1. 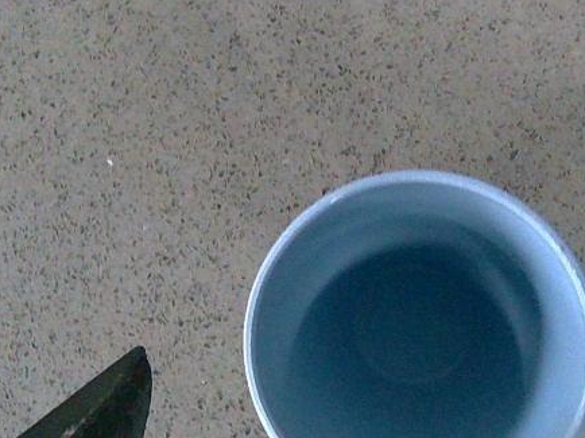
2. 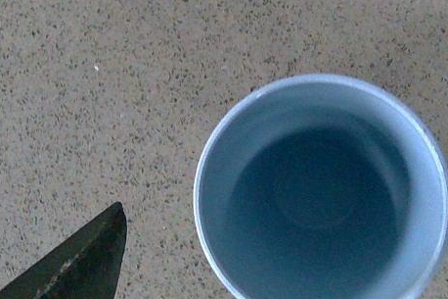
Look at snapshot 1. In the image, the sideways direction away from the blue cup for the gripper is left.
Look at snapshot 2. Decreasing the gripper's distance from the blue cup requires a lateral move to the right.
